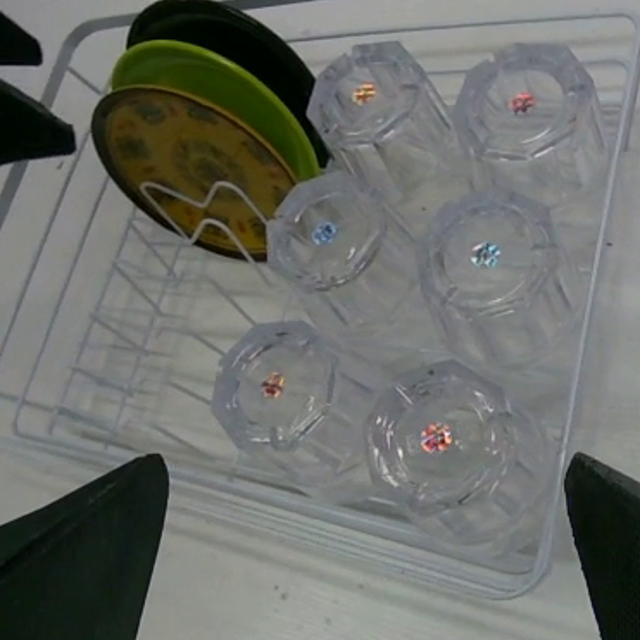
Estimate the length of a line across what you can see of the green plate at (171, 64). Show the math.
True size ≈ 12.3 cm
Edge pixels: (124, 51), (312, 143)
Size in the image = √((312 − 124)² + (143 − 51)²) = 209 px
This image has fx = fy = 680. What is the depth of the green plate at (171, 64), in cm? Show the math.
Depth = focal length × true size ÷ size in the image = 680 × 12.3 ÷ 209 = 40.0 cm
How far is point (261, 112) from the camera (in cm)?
38.3
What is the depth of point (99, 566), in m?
0.111
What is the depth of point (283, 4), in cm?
55.8
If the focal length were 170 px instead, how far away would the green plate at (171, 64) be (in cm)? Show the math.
Depth = focal length × true size ÷ size in the image = 170 × 12.3 ÷ 209 = 10.0 cm
